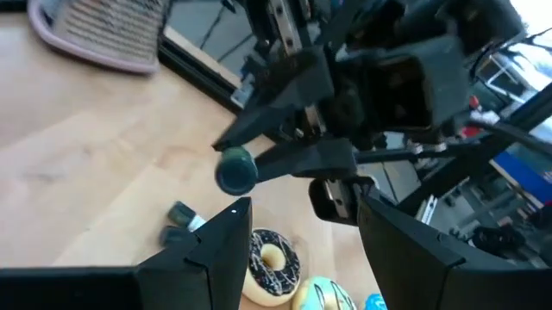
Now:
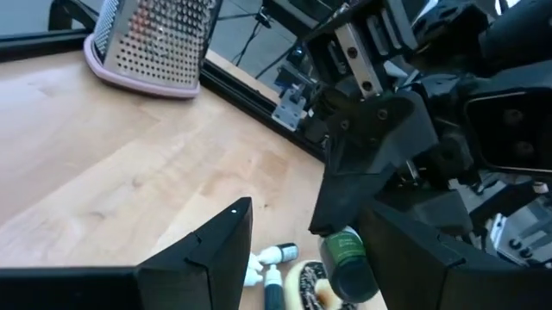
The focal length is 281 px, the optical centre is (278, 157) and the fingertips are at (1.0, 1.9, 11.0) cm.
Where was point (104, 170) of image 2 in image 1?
[53, 136]
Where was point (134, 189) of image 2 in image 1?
[86, 155]
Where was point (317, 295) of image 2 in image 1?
[262, 257]
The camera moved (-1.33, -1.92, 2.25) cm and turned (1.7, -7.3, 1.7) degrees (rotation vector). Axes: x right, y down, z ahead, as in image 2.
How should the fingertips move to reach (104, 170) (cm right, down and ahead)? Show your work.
Match in image 1: (53, 136)
Lens distortion: small
Without the rotation = (53, 136) rotated by (-1.7, 7.3, -1.7) degrees = (106, 151)
Disparity in y = 151 − 170 = -19 px
Pixels from centre = 151 − 157 = -6 px
Depth = (focal length × move down − pixels from centre × move ahead) / disparity = (281 × (-1.92) − (-6) × 2.25) / (-19) = (-539.52 − (-13.5)) / (-19) = -526.02 / (-19) = 27.7 cm
Right of the camera = (x − centre x) × depth / focal length = (104 − 278) × 27.7 / 281 = -17.2 cm
Down from the camera = (y − centre y) × depth / focal length = (170 − 157) × 27.7 / 281 = 1.3 cm
Offset = (right, down, depth) − fingertips = (-17.2, 1.3, 27.7) − (1.0, 1.9, 11.0) = (-18.2, -0.6, 16.7) cm
Is that point where the fingertips would close? no
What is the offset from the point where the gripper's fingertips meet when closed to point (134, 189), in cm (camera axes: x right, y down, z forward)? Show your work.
Match in image 1: (86, 155)
Lens distortion: small
Without the rotation = (86, 155) rotated by (-1.7, 7.3, -1.7) degrees = (135, 168)
Disparity in y = 168 − 189 = -21 px
Pixels from centre = 168 − 157 = 11 px
Depth = (focal length × move down − pixels from centre × move ahead) / disparity = (281 × (-1.92) − 11 × 2.25) / (-21) = (-539.52 − 24.75) / (-21) = -564.27 / (-21) = 26.9 cm
Right of the camera = (x − centre x) × depth / focal length = (134 − 278) × 26.9 / 281 = -13.8 cm
Down from the camera = (y − centre y) × depth / focal length = (189 − 157) × 26.9 / 281 = 3.1 cm
Offset = (right, down, depth) − fingertips = (-13.8, 3.1, 26.9) − (1.0, 1.9, 11.0) = (-14.8, 1.2, 15.9) cm
Is that point where the fingertips would close? no
